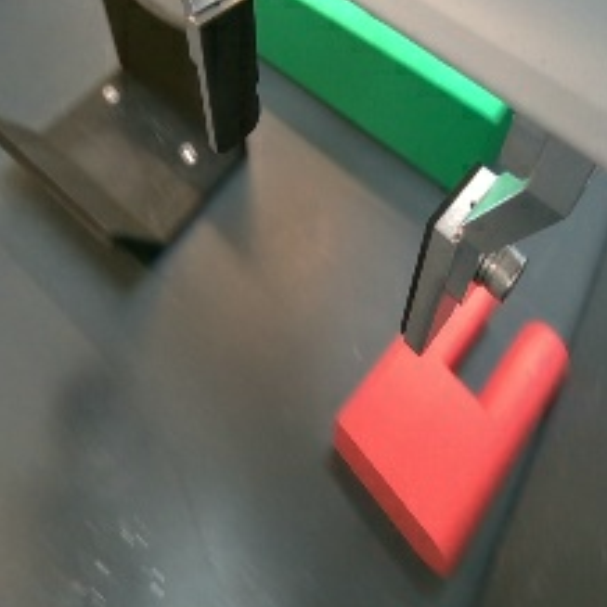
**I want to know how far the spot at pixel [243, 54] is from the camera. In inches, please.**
approx. 6.5 in

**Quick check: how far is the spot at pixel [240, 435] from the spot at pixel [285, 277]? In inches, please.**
approx. 2.9 in

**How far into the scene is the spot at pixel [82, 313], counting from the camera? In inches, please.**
approx. 9.3 in

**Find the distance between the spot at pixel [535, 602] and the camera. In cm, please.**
approx. 16.0 cm

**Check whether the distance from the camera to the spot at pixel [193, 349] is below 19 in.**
yes

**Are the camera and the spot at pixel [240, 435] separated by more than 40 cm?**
no

